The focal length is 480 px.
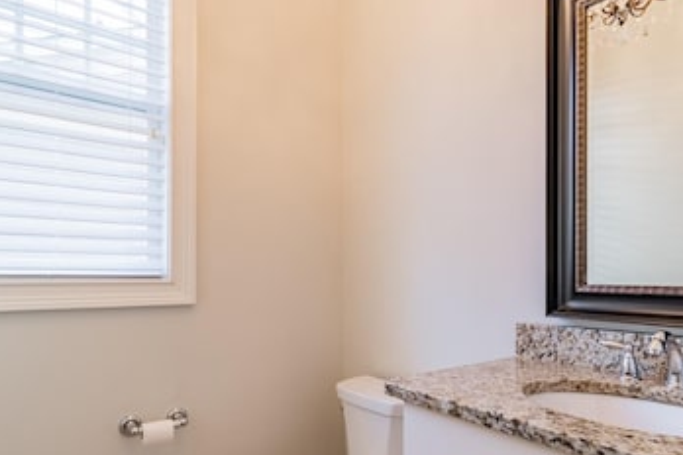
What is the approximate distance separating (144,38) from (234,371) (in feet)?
3.96

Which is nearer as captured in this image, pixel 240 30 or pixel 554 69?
pixel 554 69

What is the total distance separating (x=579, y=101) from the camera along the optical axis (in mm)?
1273

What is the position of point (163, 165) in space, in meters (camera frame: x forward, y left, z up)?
(1.74, 0.60, 0.20)

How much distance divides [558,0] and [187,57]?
3.96ft

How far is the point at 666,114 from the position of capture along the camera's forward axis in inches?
43.8

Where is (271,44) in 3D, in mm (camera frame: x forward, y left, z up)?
(2013, 264, 707)

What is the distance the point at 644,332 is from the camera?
1092 mm

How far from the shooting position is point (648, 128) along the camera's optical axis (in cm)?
114

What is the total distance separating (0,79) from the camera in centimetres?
151

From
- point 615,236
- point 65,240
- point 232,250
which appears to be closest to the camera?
point 615,236

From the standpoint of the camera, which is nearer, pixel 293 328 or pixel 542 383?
pixel 542 383

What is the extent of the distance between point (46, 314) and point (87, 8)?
0.97 metres

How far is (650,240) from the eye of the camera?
1.11 meters

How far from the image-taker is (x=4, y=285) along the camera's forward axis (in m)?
1.43

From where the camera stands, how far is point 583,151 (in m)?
1.25

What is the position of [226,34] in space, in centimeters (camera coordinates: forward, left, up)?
(191, 42, 70)

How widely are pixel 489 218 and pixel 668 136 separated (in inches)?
20.5

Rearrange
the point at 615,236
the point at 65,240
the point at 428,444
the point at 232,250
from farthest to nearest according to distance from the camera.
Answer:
the point at 232,250 → the point at 65,240 → the point at 615,236 → the point at 428,444

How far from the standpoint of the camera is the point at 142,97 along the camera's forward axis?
5.67 ft

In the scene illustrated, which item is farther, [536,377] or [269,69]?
[269,69]

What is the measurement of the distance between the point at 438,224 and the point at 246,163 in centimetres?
77

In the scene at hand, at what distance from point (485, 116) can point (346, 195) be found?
762 millimetres
